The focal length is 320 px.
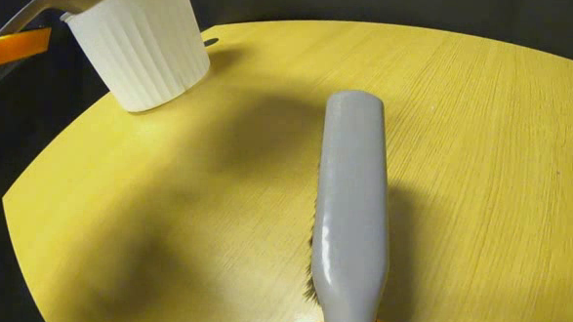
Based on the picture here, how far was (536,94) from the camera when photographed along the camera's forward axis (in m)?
0.25

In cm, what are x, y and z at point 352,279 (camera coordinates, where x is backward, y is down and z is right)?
(-10.5, 4.9, 2.3)

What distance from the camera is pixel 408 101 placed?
0.28 m

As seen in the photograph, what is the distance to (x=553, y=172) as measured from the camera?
0.597ft

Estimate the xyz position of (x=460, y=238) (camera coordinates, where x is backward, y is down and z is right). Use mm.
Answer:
(-170, 55, 109)

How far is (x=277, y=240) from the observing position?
0.671 feet

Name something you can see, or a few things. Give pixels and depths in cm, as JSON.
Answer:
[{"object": "broom", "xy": [348, 217], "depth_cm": 11.9}]

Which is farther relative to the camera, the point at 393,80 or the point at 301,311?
the point at 393,80

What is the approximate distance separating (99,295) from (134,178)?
14.0cm

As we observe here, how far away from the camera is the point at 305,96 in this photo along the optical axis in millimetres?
330

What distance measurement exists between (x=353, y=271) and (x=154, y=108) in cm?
39.1

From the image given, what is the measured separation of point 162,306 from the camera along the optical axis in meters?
0.19

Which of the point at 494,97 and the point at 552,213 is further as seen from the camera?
the point at 494,97

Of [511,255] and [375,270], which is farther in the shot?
[511,255]

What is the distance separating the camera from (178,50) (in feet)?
1.23

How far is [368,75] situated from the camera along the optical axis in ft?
1.11

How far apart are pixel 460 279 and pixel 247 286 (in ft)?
0.43

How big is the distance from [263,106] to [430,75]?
18.9cm
